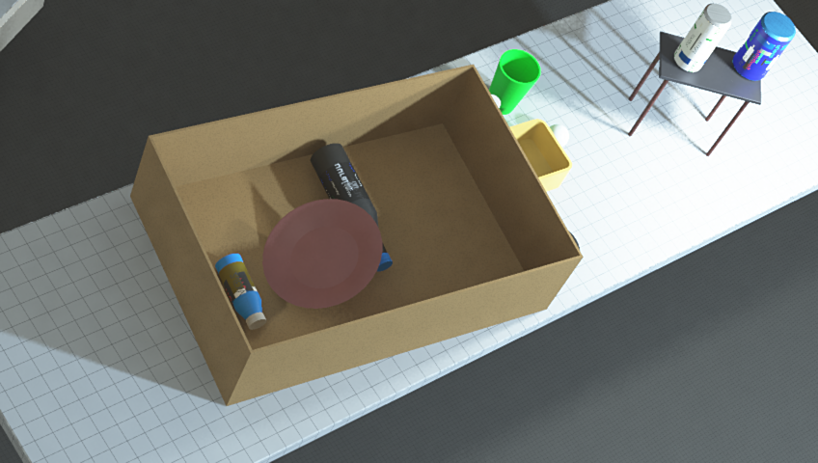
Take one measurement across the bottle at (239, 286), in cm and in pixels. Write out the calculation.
Real size ~ 12.6 cm
Edges: (225, 257), (259, 326)
Apparent size = sqrt((259 - 225)**2 + (326 - 257)**2) = 77 px
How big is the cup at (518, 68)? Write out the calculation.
Real size ~ 9.6 cm
Edges: (497, 95), (530, 54)
Apparent size = sqrt((530 - 497)**2 + (95 - 54)**2) = 53 px
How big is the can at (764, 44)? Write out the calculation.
Real size ~ 13.0 cm
Edges: (743, 75), (785, 15)
Apparent size = sqrt((785 - 743)**2 + (75 - 15)**2) = 73 px
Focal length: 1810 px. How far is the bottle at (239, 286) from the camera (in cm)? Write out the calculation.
Depth = focal length * real size / apparent size = 1810 * 12.6 / 77 = 296.2 cm
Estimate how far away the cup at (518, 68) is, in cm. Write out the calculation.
Depth = focal length * real size / apparent size = 1810 * 9.6 / 53 = 327.8 cm
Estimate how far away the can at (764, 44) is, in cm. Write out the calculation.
Depth = focal length * real size / apparent size = 1810 * 13.0 / 73 = 322.3 cm
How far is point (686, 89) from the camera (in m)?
3.44
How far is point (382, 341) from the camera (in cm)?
284.7
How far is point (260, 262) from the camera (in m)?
2.94
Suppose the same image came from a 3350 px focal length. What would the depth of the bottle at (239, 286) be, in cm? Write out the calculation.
Depth = focal length * real size / apparent size = 3350 * 12.6 / 77 = 548.2 cm
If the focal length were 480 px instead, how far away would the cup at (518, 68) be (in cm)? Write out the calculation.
Depth = focal length * real size / apparent size = 480 * 9.6 / 53 = 86.9 cm
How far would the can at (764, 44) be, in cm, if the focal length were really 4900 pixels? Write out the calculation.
Depth = focal length * real size / apparent size = 4900 * 13.0 / 73 = 872.6 cm
